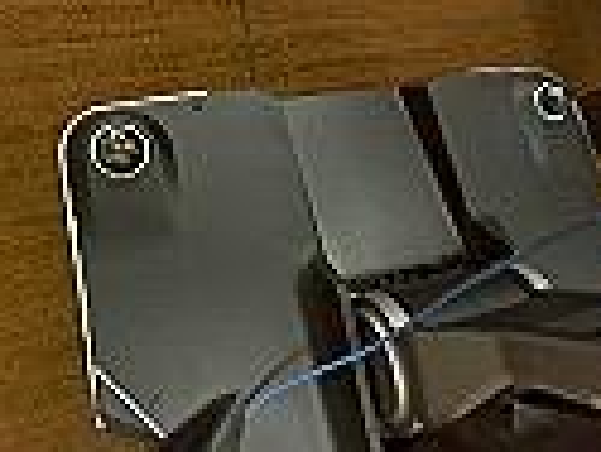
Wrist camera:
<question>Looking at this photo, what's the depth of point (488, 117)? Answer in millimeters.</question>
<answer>551 mm</answer>
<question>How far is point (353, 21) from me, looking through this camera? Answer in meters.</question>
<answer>0.820 m</answer>
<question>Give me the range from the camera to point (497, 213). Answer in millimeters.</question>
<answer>518 mm</answer>
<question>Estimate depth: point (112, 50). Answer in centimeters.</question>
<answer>67.7 cm</answer>
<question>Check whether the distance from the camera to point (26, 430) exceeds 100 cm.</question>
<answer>No</answer>
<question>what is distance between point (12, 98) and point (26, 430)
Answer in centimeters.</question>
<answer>39.7 cm</answer>
